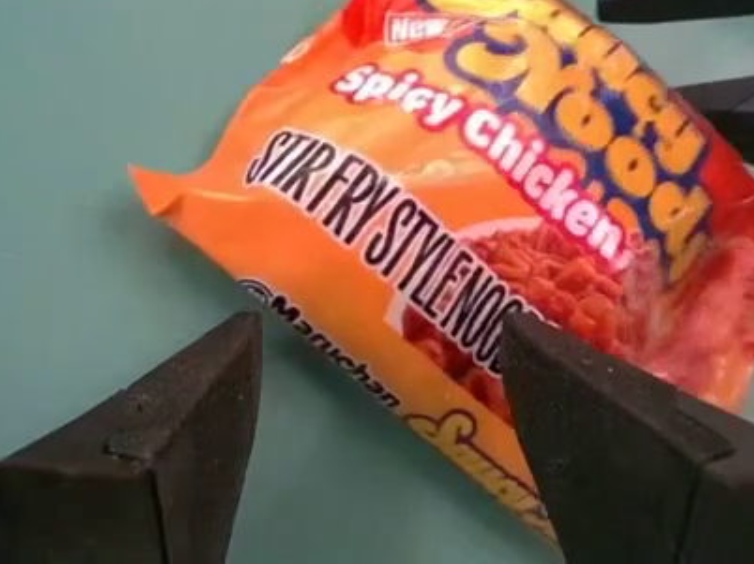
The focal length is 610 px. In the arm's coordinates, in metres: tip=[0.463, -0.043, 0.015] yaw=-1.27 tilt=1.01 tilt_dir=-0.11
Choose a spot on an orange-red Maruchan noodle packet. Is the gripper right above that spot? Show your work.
Orange-red Maruchan noodle packet: pixel (462, 177)
Spot straight below the gripper: (383, 338)
Offset right in the image ≈ 0.002 m
Offset up in the image ≈ 0.022 m
Image right, in the arm's axes = (cos(yaw), sin(yaw)) = (cos(-1.27), sin(-1.27)) = (0.296, -0.955)
Image up, in the arm's axes = (-sin(yaw), cos(yaw)) = (0.955, 0.296)
Move = offset right * image right + offset up * image up = 0.002 * (0.296, -0.955) + 0.022 * (0.955, 0.296) = (0.022, 0.005) m
New position = tip + move = (0.463, -0.043) + (0.022, 0.005) = (0.485, -0.038) m
Distance to move = sqrt(0.022^2 + 0.005^2) = 0.023 m
Lined up (within 0.02 m)? 0.023 >= 0.02, so no
